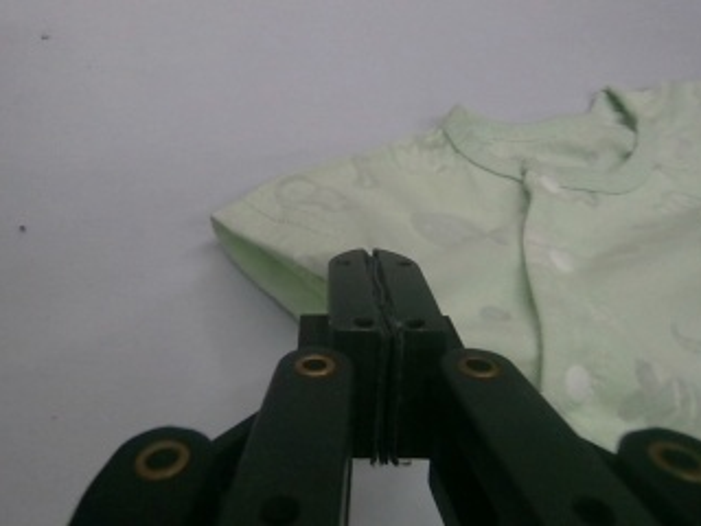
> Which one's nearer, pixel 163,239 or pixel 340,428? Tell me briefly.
I'd say pixel 340,428.
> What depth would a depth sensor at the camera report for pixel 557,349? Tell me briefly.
Close to 13.9 centimeters.
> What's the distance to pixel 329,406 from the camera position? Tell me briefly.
Roughly 6.3 centimeters.
